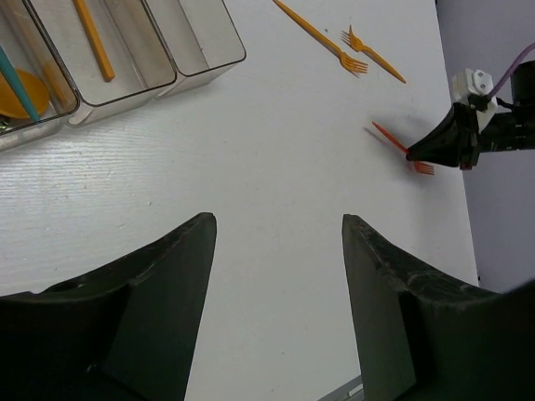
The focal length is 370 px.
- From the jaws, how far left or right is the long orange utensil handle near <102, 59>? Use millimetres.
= left 158
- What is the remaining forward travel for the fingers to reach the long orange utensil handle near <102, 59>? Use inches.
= 7.7
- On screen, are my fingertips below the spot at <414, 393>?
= no
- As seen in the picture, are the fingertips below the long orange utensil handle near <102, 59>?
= yes
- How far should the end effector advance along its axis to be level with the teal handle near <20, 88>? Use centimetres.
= 12.3
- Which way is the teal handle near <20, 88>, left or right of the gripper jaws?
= left
